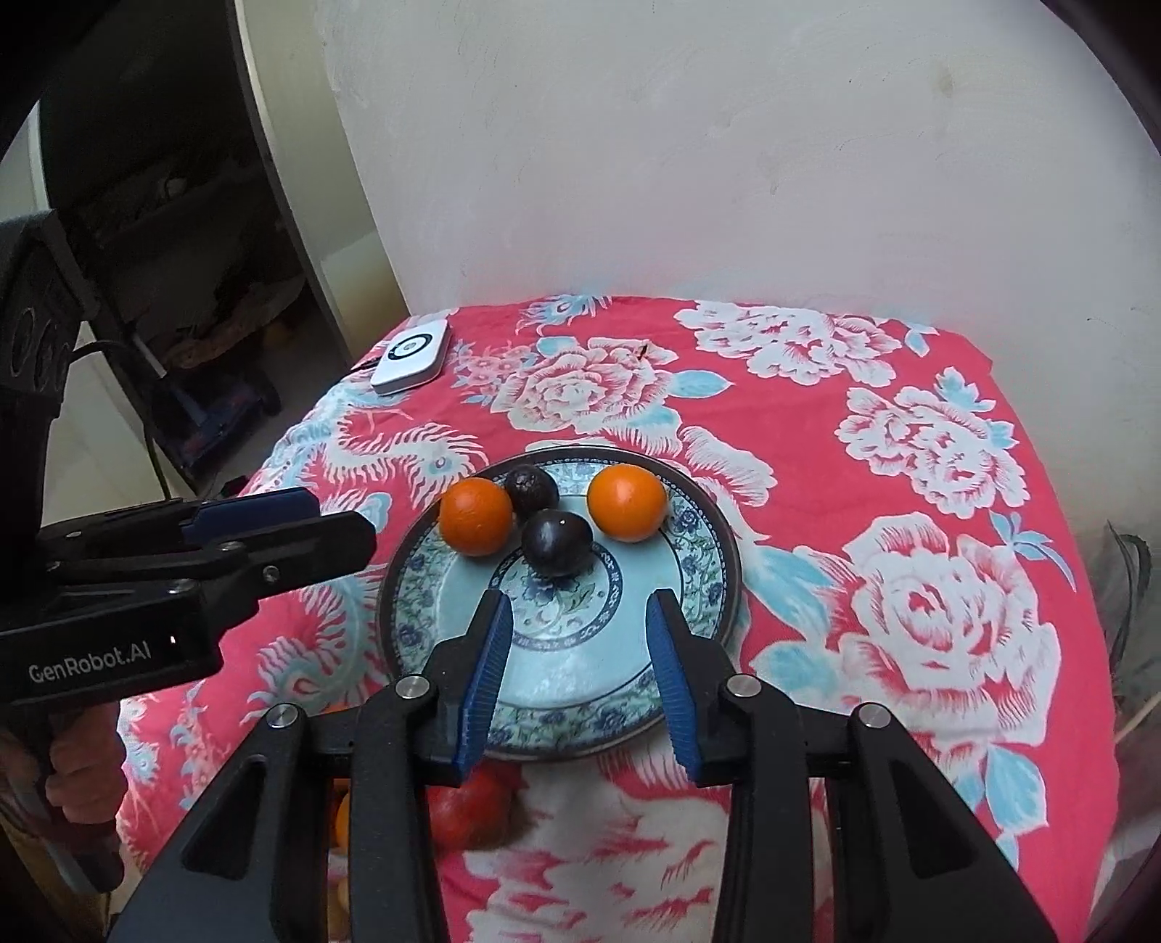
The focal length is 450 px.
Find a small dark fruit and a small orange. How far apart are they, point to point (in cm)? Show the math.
Small dark fruit: at (558, 538), depth ≈ 17.1 cm
Small orange: at (626, 499), depth ≈ 17.3 cm
Difference in the image plane ≈ 3.0 cm
Depth difference = 17.3 − 17.1 = 0.2 cm
Total distance = √(difference in the image plane² + depth difference²) = √(3.0² + 0.2²) = 3.0 cm
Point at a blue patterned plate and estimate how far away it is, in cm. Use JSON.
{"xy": [578, 689], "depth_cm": 14.6}
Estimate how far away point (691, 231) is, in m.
0.303
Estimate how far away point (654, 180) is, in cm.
28.1
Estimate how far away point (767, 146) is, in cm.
23.2
